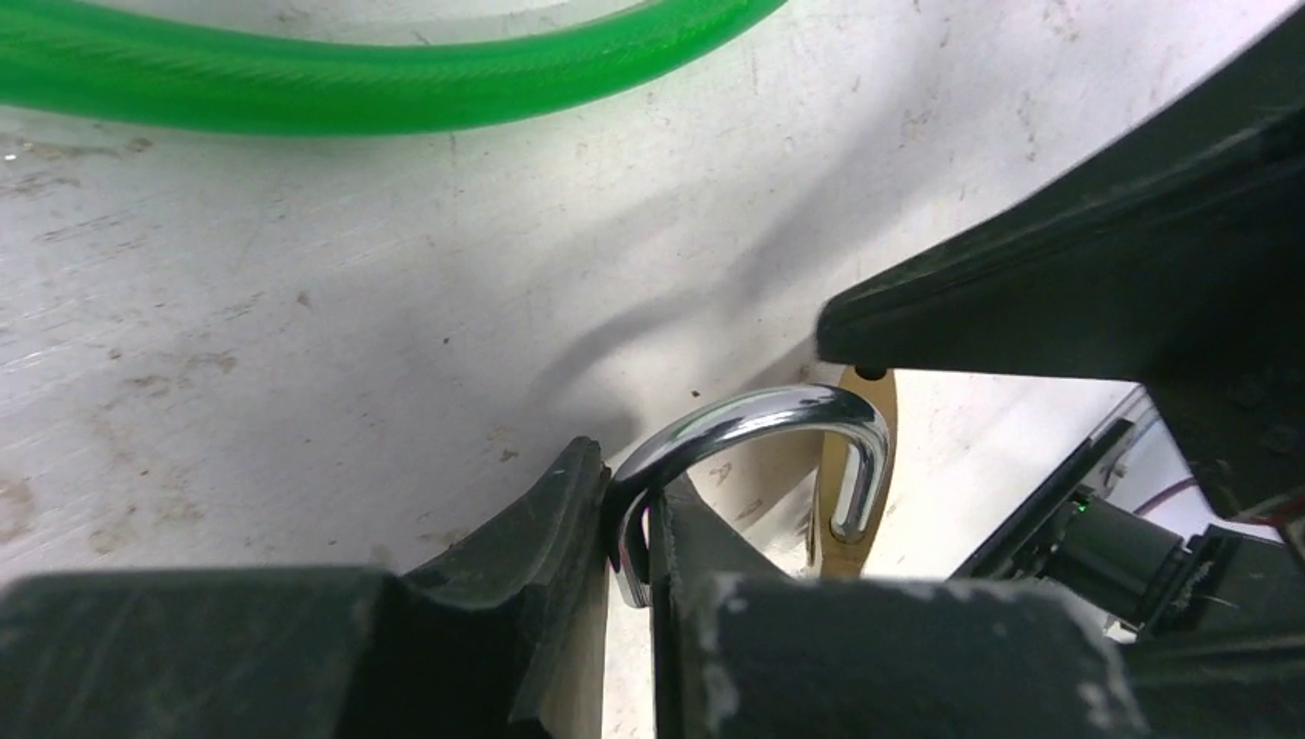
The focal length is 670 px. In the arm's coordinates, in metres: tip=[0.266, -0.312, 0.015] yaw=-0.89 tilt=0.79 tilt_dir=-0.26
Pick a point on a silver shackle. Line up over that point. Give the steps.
Silver shackle: at (768, 411)
Spot straight below the gripper: (607, 440)
Gap right in the picture ≈ 0.001 m
Gap up in the picture ≈ 0.028 m
Picture right, in the arm's axes = (cos(yaw), sin(yaw)) = (cos(-0.89), sin(-0.89)) = (0.629, -0.777)
Picture up, in the arm's axes = (-sin(yaw), cos(yaw)) = (0.777, 0.629)
Move = gap right × picture right + gap up × picture up = 0.001 × (0.629, -0.777) + 0.028 × (0.777, 0.629) = (0.022, 0.017) m
Target = tip + move = (0.266, -0.312) + (0.022, 0.017) = (0.288, -0.295) m
Length of the move = √(0.022² + 0.017²) = 0.028 m
Lined up before the move (within 0.02 m)? 0.028 ≥ 0.02, so no
